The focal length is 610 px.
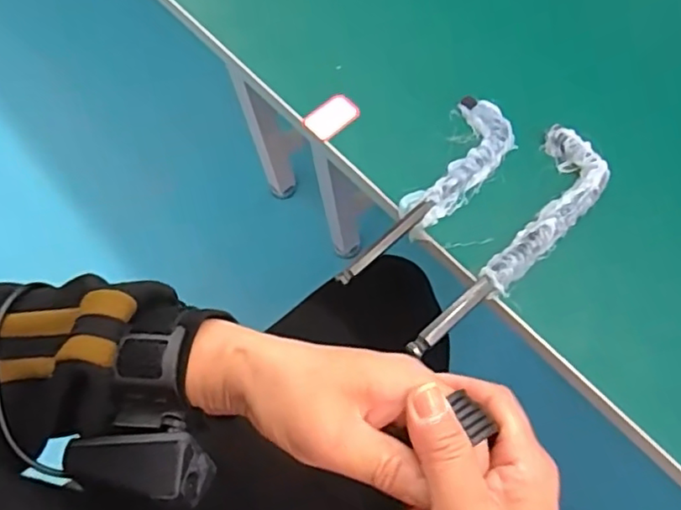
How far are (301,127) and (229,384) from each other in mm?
204

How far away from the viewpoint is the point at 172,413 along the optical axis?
0.302 meters

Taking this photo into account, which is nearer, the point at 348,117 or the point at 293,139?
the point at 348,117

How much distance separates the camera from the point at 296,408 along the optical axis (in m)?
0.268

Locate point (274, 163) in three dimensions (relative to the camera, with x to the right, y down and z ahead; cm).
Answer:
(-12.8, -17.8, 119.9)

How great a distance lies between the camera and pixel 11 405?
0.308 m

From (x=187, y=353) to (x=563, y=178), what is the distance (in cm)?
25.7

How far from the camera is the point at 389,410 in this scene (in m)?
0.273

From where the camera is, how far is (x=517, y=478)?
26.0 centimetres

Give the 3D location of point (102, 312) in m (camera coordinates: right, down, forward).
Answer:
(-0.113, 0.027, 0.295)

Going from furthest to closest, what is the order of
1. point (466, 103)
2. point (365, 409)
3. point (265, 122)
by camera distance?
point (265, 122)
point (466, 103)
point (365, 409)

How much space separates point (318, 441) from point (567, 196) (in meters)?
0.222

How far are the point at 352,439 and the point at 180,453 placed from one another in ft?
0.264

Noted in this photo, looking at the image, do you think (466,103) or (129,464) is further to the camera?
(466,103)

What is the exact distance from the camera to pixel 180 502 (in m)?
0.275

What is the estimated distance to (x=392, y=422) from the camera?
0.279 m

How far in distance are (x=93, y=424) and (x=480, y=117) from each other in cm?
29.6

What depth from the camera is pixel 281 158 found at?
120.3 cm

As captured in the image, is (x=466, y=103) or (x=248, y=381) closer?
(x=248, y=381)

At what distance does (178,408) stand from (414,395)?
11.8 cm

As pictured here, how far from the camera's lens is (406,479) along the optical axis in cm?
26.3

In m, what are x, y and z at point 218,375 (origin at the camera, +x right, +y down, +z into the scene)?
(-0.059, 0.058, 0.297)

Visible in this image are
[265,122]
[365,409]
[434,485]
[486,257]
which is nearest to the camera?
[434,485]
